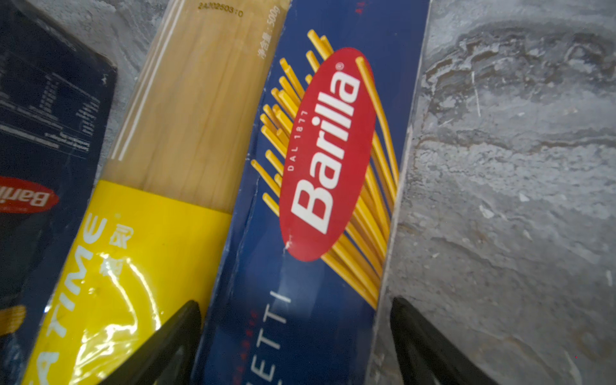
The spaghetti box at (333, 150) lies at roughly 8.3 centimeters from the camera.
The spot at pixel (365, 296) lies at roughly 7.5 centimeters from the camera.
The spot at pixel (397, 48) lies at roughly 9.3 centimeters from the camera.
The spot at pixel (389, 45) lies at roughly 9.3 centimeters from the camera.
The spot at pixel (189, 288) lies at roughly 9.8 centimeters from the camera.
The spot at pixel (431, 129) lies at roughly 12.2 centimeters from the camera.
